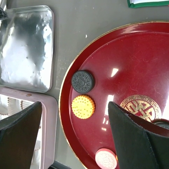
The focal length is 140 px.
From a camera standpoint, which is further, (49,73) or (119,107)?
(49,73)

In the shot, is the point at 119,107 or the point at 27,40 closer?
the point at 119,107

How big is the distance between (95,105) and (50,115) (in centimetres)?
9.6

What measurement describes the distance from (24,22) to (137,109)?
308mm

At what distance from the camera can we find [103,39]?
237 millimetres

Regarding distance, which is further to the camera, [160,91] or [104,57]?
[104,57]

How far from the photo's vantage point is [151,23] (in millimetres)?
205

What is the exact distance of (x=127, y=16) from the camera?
23.8 cm

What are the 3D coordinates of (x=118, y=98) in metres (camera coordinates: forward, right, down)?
(0.257, 0.062, 0.026)

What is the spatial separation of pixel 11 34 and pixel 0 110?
197 mm

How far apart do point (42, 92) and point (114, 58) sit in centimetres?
18.1

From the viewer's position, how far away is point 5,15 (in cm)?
30.3

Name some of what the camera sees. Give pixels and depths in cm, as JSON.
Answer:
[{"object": "shallow pale pink tin", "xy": [50, 134], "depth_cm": 29.7}]

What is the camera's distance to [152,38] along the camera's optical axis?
0.225m

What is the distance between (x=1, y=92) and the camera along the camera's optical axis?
311 millimetres

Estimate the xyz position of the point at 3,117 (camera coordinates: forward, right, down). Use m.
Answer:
(0.343, -0.209, 0.086)

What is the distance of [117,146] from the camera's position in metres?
0.117

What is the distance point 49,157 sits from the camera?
310 mm
